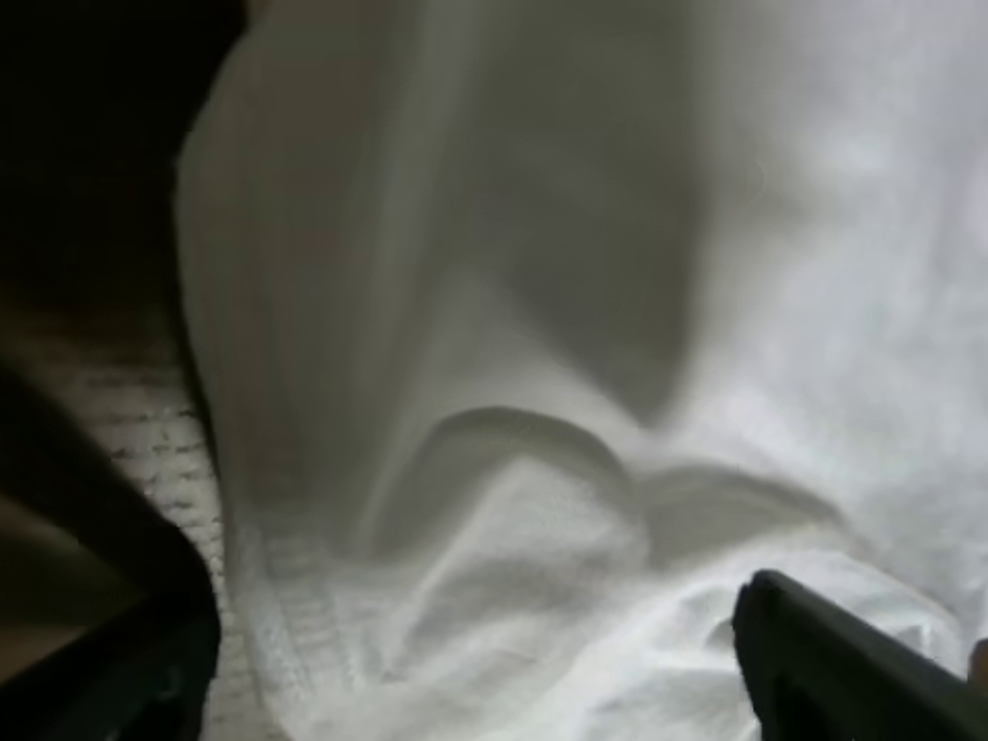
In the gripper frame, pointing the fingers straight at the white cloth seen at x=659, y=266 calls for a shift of 2.8 centimetres to the right and 4.3 centimetres up.
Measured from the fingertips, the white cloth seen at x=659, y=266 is 5.7 centimetres away.
